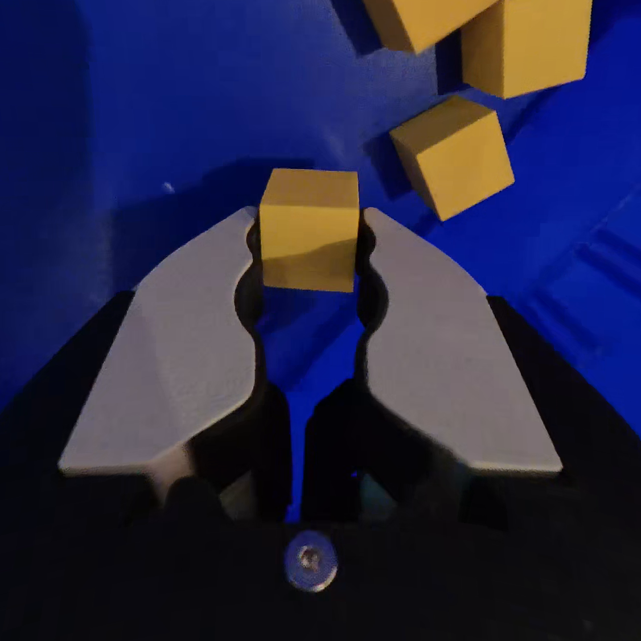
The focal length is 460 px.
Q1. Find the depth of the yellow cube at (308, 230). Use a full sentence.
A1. The yellow cube at (308, 230) lies at roughly 4.5in from the camera.

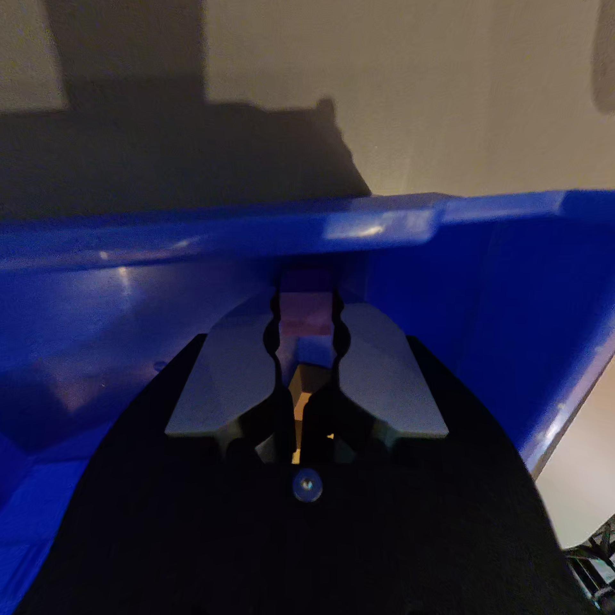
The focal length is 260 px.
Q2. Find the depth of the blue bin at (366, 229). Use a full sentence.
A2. The blue bin at (366, 229) lies at roughly 1.6in from the camera.

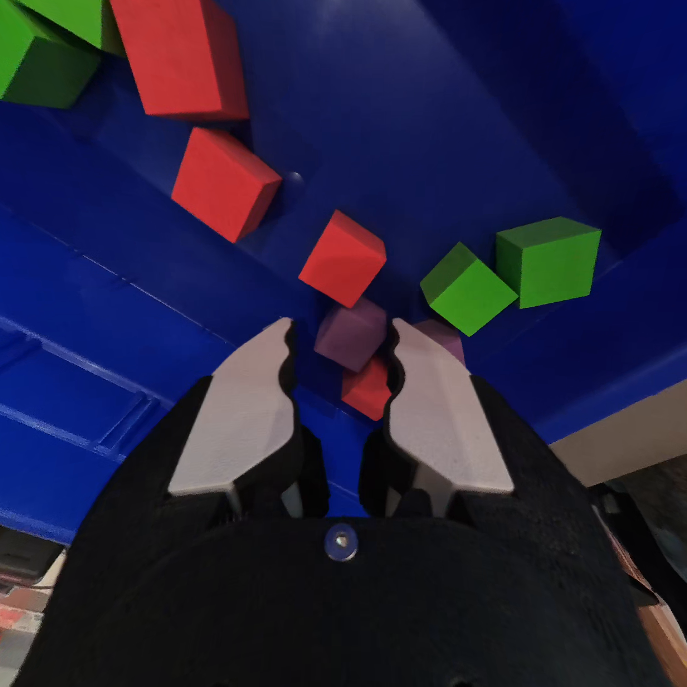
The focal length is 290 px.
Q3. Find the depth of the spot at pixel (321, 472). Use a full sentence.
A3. The spot at pixel (321, 472) lies at roughly 6.1in from the camera.

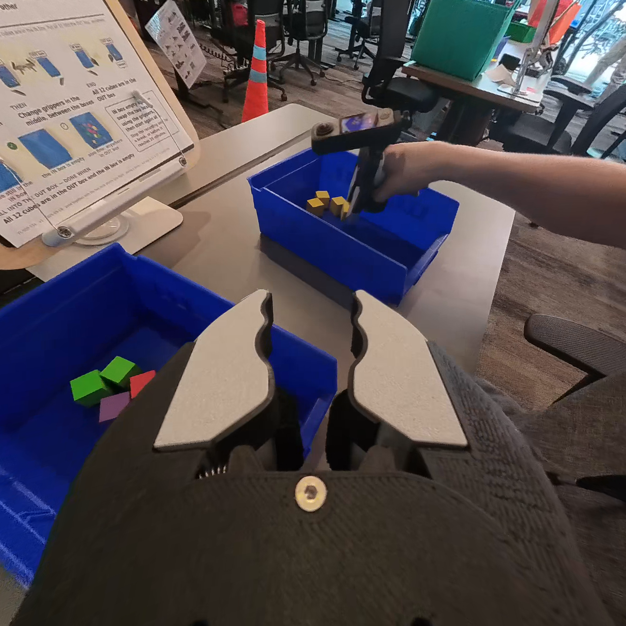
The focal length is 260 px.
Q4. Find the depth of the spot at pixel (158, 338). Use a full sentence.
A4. The spot at pixel (158, 338) lies at roughly 13.6in from the camera.

